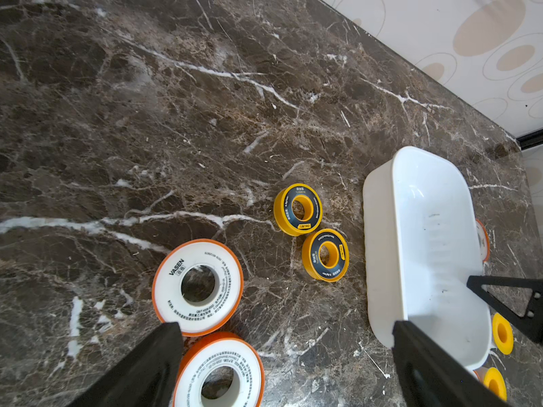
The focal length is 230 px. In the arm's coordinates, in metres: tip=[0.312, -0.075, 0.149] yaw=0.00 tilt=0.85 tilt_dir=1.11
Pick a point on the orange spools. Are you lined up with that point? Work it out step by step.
Orange spools: pixel (198, 286)
Going straight down, the gripper lands at: (222, 299)
Gap right in the image ≈ -0.019 m
Gap up in the image ≈ 0.010 m
Image right, in the arm's axes = (cos(yaw), sin(yaw)) = (cos(0.00), sin(0.00)) = (1.000, 0.000)
Image up, in the arm's axes = (-sin(yaw), cos(yaw)) = (0.000, 1.000)
Move = gap right × image right + gap up × image up = -0.019 × (1.000, 0.000) + 0.010 × (0.000, 1.000) = (-0.019, 0.010) m
Target = tip + move = (0.312, -0.075) + (-0.019, 0.010) = (0.293, -0.065) m
Distance to move = √((-0.019)² + 0.010²) = 0.021 m
Lined up (within 0.02 m)? 0.021 ≥ 0.02, so no
